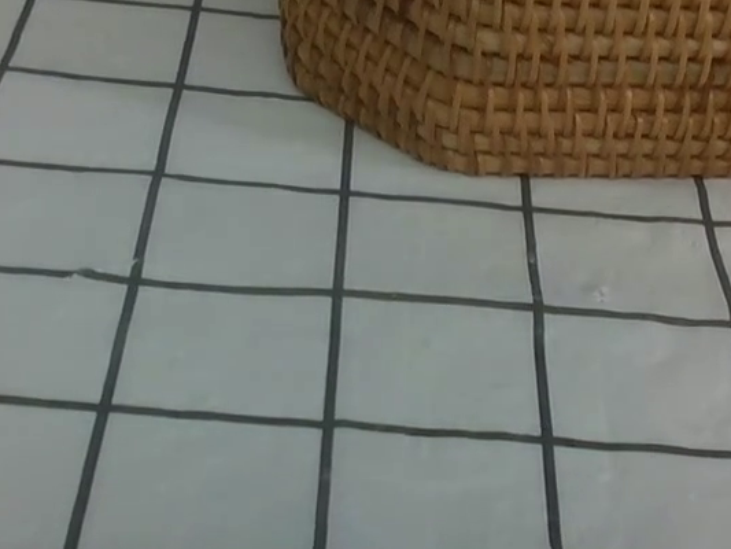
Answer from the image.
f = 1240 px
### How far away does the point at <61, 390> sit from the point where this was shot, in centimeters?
Approximately 27.2 centimeters

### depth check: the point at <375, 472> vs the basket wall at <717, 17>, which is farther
The basket wall at <717, 17>

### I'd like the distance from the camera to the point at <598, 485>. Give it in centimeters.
Approximately 26.7 centimeters

